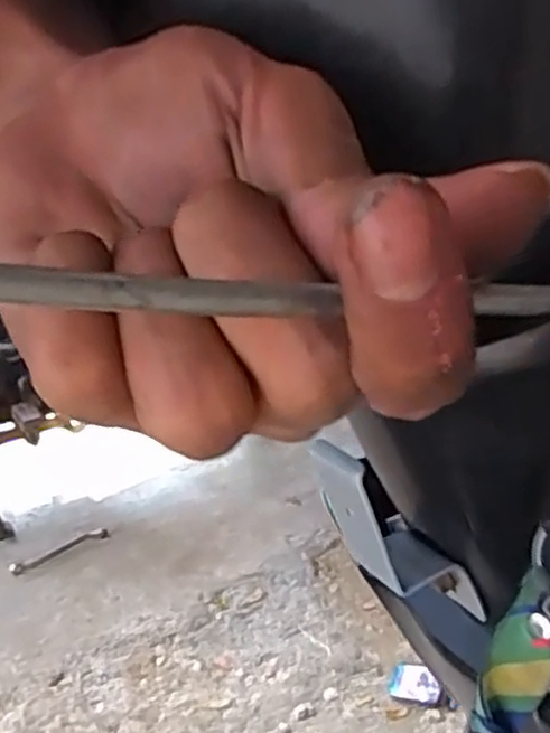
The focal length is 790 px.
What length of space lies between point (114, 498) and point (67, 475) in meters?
0.107

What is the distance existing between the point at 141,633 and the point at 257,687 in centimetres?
20.7

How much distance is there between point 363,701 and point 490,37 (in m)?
1.062

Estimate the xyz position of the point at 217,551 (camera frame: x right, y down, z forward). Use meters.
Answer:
(-0.101, 0.327, 1.342)

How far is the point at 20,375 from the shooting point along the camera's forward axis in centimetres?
130.8

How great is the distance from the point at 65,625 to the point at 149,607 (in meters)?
0.134

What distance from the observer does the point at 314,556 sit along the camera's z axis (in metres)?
1.363

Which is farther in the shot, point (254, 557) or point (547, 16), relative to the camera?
point (254, 557)

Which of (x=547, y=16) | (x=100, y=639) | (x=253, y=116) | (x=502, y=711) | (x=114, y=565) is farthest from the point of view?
(x=114, y=565)

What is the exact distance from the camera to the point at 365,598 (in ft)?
4.214

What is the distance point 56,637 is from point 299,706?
1.310ft

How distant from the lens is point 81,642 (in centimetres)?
115.5

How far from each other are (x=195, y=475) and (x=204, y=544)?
0.778 feet

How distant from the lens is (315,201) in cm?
12.5

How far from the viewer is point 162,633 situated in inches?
46.30

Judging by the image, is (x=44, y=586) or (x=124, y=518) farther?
(x=124, y=518)

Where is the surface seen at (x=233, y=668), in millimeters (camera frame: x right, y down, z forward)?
(-64, 460, 1131)

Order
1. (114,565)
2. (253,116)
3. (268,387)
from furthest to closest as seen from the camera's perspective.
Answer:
(114,565)
(253,116)
(268,387)

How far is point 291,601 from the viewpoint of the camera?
124.8 cm

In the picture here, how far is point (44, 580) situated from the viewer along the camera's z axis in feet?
4.230

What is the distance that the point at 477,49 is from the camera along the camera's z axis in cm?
17.5

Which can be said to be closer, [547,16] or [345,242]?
[345,242]

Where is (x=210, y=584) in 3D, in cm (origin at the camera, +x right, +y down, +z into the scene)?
(-10.9, 36.5, 126.1)
